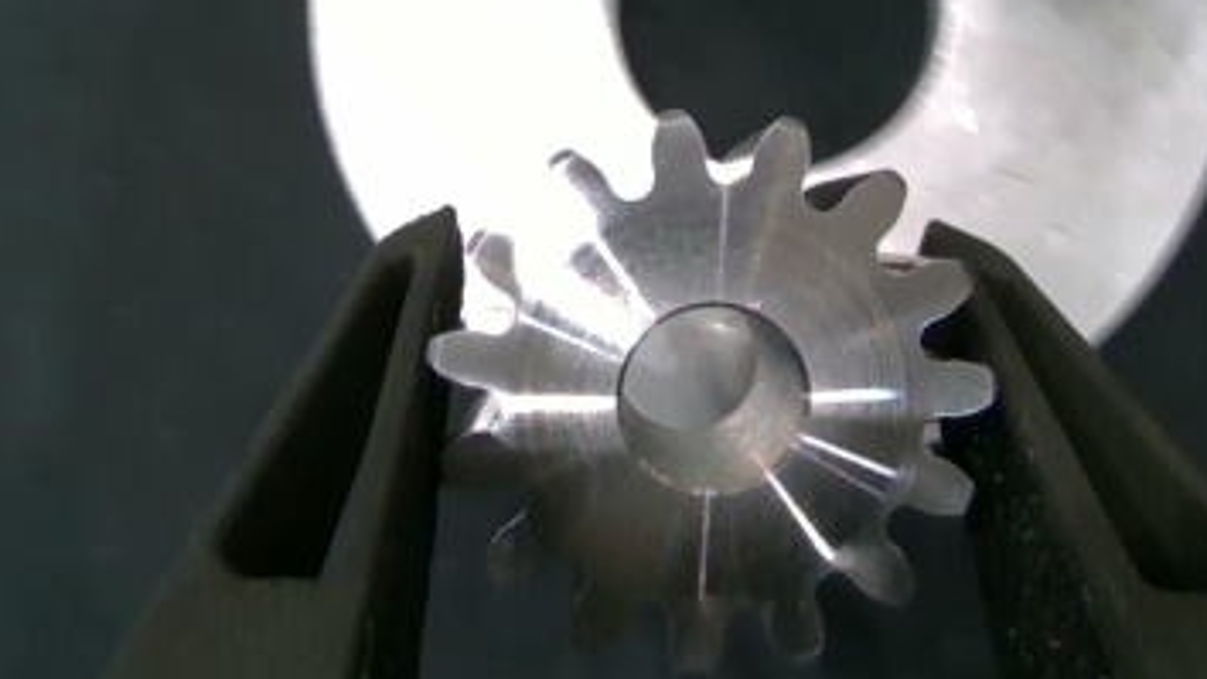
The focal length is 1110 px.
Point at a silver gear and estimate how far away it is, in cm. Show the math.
Pixel: (768, 387)
Opposite edges: (572, 153), (824, 575)
Span in pixels = √((824 − 572)² + (575 − 153)²) = 492 px
Actual span ≈ 4.3 cm
Distance from the camera = focal length × actual span / span in pixels = 1110 × 4.3 / 492 = 9.7 cm
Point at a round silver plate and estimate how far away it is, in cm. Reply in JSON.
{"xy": [1055, 134], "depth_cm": 16.5}
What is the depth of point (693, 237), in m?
0.096
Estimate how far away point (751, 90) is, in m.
0.174
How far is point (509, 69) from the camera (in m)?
0.170
